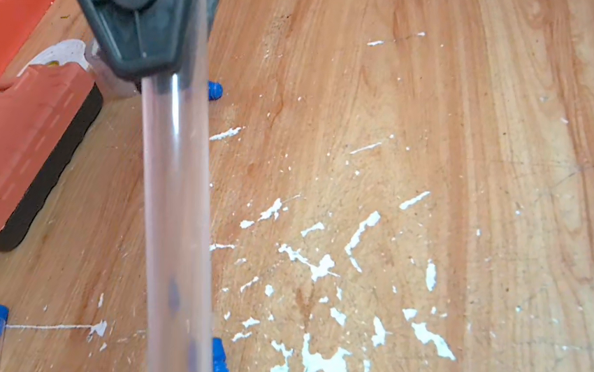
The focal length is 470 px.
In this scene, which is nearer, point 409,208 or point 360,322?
point 360,322

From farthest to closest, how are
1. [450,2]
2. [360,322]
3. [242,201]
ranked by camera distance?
1. [450,2]
2. [242,201]
3. [360,322]

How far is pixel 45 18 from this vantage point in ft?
2.217

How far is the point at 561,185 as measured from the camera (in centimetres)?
29.9

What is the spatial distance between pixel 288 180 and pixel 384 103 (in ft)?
0.285

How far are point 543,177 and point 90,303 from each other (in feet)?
0.965

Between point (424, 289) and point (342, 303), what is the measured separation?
43 mm

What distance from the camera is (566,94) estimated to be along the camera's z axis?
1.089 ft

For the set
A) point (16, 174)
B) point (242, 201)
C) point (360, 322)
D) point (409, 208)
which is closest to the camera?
point (360, 322)

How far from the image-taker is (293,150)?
1.189 ft

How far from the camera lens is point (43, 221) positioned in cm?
39.2

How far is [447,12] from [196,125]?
0.346 m

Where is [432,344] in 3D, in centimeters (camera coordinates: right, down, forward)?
(6.2, 7.2, 26.5)

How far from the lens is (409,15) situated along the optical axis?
0.415 m

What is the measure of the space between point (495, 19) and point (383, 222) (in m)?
0.178

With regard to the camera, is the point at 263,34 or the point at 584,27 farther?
the point at 263,34

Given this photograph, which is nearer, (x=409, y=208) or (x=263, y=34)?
(x=409, y=208)

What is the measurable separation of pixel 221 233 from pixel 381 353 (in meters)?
0.126

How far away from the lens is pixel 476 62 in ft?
1.201

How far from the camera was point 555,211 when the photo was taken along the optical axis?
11.46 inches

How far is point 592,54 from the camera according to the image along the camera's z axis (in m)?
0.344

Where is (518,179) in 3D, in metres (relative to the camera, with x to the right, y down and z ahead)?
(0.117, -0.005, 0.307)

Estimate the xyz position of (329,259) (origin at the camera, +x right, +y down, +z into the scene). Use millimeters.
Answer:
(15, 40, 304)
